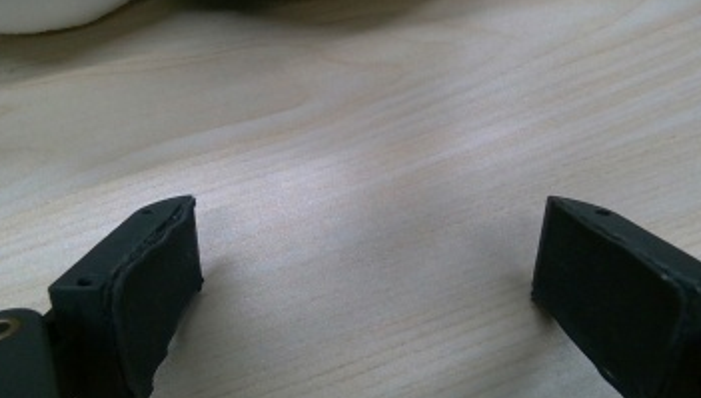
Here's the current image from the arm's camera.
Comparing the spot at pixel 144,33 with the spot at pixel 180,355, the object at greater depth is the spot at pixel 144,33.
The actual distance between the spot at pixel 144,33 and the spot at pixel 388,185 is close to 0.097 m.
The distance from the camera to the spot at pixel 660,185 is 0.121 m.
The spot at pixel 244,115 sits 0.127 m from the camera.
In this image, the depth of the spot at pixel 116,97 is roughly 0.129 m.
